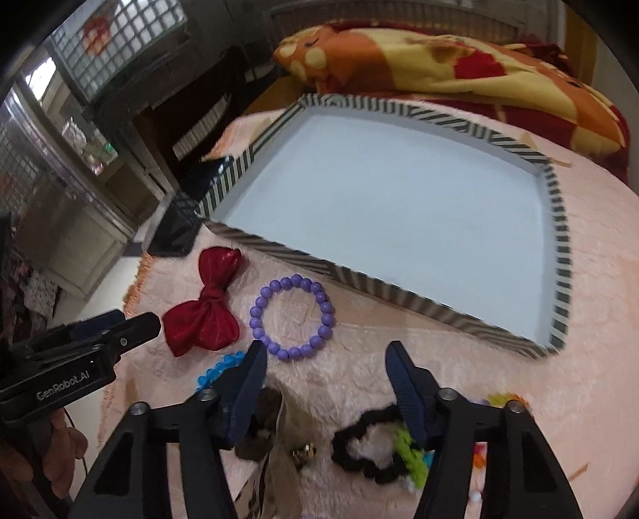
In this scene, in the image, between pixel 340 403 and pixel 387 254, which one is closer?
pixel 340 403

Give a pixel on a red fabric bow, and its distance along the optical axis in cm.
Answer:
(208, 304), 19.5 cm

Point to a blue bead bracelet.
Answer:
(216, 369)

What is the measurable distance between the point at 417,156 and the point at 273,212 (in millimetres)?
171

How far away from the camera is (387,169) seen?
9.20 inches

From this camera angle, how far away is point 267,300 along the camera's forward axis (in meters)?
0.201

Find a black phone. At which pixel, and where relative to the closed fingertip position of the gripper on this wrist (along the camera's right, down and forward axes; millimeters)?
[176, 228], offset (-181, -104, 131)

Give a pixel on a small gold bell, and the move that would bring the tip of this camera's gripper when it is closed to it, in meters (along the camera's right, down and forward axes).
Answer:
[304, 451], offset (-0.013, 0.073, 0.002)

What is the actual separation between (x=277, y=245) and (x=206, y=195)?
104mm

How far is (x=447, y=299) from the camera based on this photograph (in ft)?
0.557

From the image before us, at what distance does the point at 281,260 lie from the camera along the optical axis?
8.38 inches

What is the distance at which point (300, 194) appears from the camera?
0.792ft

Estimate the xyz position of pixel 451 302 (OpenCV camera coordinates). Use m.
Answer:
(0.098, 0.015, 0.168)

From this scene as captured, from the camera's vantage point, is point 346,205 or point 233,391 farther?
point 346,205

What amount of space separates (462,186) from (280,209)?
189 mm

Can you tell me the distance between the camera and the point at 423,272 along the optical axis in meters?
0.182

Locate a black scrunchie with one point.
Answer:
(352, 429)

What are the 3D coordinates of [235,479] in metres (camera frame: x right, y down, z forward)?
(-0.070, 0.157, 0.141)

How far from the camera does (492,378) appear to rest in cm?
13.9

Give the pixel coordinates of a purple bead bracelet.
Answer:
(296,280)

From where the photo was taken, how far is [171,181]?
384 mm

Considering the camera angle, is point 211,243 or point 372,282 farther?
point 211,243

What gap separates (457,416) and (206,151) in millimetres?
567
